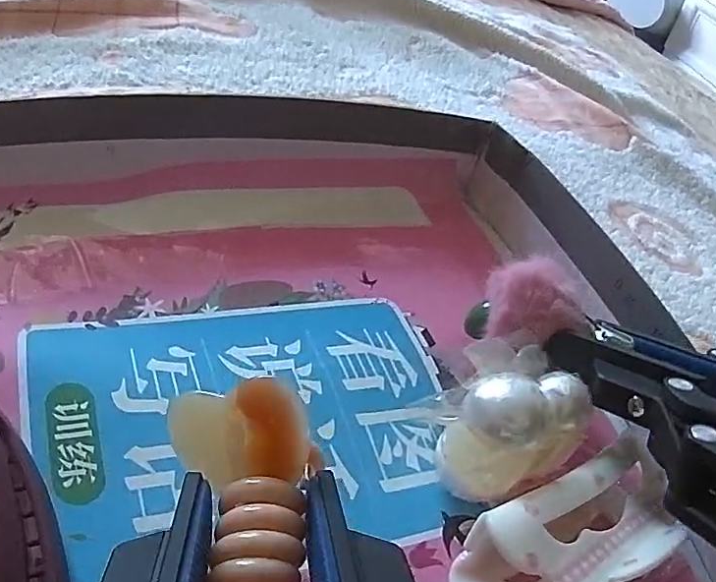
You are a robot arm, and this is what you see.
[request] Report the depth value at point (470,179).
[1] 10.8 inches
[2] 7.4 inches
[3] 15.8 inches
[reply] [1]
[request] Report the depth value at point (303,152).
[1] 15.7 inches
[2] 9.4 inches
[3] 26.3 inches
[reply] [2]
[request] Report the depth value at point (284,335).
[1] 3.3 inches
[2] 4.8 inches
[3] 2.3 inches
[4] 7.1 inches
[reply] [4]
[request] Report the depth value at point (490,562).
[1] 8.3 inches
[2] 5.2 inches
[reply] [2]
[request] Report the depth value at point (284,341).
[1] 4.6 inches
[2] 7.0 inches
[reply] [2]
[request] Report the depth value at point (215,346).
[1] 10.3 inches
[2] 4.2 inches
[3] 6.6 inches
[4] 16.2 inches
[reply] [3]
